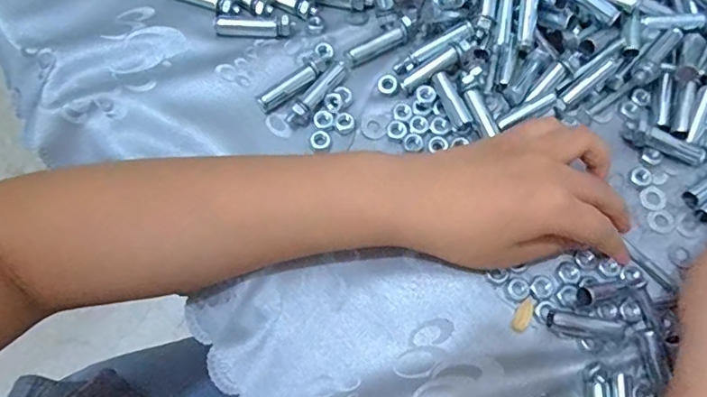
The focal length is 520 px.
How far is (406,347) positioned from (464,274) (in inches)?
2.18

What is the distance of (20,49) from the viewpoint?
34.0cm

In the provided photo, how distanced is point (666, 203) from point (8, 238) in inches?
14.61

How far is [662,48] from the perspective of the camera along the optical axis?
0.344 metres

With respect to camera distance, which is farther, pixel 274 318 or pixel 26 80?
pixel 26 80

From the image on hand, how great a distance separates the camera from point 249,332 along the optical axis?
289mm

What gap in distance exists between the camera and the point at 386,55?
35.1 cm

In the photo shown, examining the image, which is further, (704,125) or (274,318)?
(704,125)

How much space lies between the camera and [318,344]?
0.286m

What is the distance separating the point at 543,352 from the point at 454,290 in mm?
58

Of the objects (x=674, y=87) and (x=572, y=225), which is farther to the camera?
(x=674, y=87)

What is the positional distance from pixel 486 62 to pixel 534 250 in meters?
0.140

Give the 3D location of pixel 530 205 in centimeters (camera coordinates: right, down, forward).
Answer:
(8.8, 0.3, 25.6)

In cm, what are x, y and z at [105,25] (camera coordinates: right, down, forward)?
(-16.5, -11.5, 34.3)

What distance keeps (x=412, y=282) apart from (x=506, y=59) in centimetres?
16.4

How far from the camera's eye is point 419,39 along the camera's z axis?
1.159ft

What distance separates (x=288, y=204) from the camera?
0.846ft

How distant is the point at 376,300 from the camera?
0.972 feet

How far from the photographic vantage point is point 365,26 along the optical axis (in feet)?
1.176

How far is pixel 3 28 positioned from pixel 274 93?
190 mm

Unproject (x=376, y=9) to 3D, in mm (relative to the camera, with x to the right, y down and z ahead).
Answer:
(16, -133, 362)
